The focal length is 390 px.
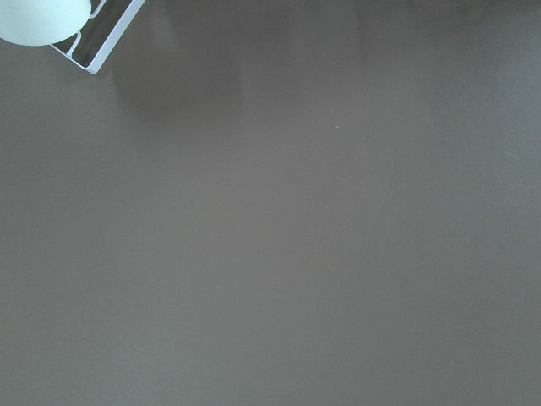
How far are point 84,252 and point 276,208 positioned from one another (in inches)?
7.44

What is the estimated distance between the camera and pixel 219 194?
36.4 cm

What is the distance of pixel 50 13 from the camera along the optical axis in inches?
10.54

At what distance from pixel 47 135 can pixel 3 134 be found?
4.7 centimetres

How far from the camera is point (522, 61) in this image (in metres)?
0.34

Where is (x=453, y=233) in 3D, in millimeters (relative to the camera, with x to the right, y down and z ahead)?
(160, 24, 344)

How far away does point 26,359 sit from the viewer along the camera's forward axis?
382 millimetres

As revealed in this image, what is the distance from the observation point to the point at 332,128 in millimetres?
354

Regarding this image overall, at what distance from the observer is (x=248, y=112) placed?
361 millimetres

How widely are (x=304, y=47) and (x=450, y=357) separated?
304mm

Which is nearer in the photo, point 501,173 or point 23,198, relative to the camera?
point 501,173

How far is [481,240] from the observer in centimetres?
34.2

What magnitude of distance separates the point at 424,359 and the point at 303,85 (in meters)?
0.27

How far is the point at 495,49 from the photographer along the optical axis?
0.34 m

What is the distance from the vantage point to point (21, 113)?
382 mm

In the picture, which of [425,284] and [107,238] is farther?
[107,238]

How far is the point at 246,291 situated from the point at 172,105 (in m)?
0.19

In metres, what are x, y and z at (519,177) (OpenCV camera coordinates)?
(0.215, -0.024, 0.339)

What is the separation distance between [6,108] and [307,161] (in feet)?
0.98

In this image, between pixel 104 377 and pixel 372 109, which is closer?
pixel 372 109

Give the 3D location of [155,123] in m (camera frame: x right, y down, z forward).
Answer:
(-0.108, -0.077, 0.370)
